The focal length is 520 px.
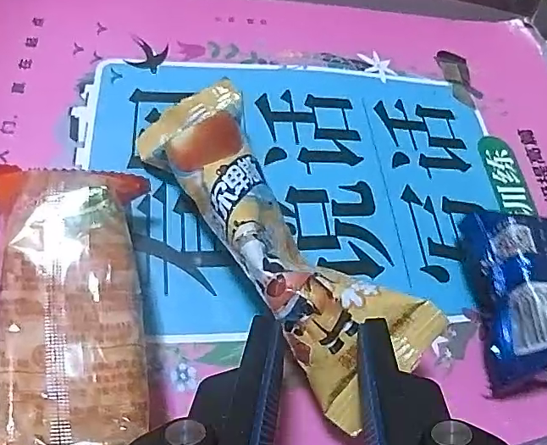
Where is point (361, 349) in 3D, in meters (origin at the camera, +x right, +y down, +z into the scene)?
(0.019, 0.028, 0.110)

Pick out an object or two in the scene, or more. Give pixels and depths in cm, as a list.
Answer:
- orange-wrapped cracker pack [74, 314]: 12.2 cm
- pink book [40, 59]: 18.9 cm
- long yellow snack packet [251, 229]: 14.0 cm
- blue wrapped snack [539, 297]: 14.7 cm

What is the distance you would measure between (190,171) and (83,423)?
3.05 inches

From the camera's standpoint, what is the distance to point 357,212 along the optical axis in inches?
7.14

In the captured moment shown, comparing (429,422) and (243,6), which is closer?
(429,422)

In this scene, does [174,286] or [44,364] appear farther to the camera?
[174,286]

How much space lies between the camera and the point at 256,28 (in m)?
0.223

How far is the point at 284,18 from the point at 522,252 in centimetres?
14.9

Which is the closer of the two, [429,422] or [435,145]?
[429,422]

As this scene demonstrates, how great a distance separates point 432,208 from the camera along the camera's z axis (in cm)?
18.9

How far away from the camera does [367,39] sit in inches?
9.18

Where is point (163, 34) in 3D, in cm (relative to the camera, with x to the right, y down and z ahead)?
(-4.8, -8.0, 21.1)

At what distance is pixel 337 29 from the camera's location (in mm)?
232

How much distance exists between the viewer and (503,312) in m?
0.151

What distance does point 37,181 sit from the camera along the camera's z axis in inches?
5.41

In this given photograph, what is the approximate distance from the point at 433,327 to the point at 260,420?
0.062 meters

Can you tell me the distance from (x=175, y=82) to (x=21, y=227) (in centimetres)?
9.4

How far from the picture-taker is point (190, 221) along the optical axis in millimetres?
169
